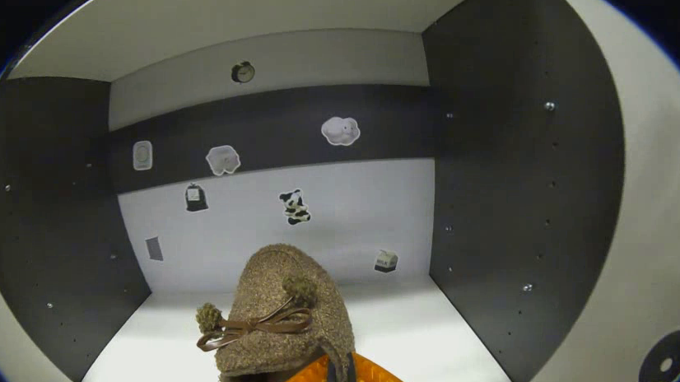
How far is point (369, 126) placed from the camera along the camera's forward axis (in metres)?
0.356

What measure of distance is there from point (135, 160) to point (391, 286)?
471mm

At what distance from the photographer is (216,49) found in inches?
12.13

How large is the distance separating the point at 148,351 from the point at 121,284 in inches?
5.56

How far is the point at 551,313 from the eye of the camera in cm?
12.9

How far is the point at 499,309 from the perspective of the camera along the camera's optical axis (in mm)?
202

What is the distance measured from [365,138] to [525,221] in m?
0.241

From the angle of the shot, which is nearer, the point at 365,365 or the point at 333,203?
the point at 365,365

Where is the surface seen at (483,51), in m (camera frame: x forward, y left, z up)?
(0.195, -0.137, 0.162)

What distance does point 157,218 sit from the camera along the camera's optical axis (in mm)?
344

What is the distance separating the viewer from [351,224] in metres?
0.383

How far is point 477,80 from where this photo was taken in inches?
8.75

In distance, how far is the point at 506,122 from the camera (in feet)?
0.629

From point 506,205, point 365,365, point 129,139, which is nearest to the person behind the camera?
point 365,365

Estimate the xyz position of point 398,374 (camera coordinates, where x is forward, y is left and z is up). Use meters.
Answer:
(0.203, -0.063, -0.210)

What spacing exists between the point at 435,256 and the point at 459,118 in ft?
0.783

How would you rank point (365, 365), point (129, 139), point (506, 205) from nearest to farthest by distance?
point (365, 365)
point (506, 205)
point (129, 139)

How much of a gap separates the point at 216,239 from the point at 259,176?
0.425 ft

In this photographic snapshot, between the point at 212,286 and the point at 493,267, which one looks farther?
the point at 212,286

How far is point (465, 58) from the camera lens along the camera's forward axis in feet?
0.766

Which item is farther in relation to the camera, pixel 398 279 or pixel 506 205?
pixel 398 279

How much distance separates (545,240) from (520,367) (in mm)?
138

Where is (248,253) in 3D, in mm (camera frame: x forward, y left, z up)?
(375, 141, -105)
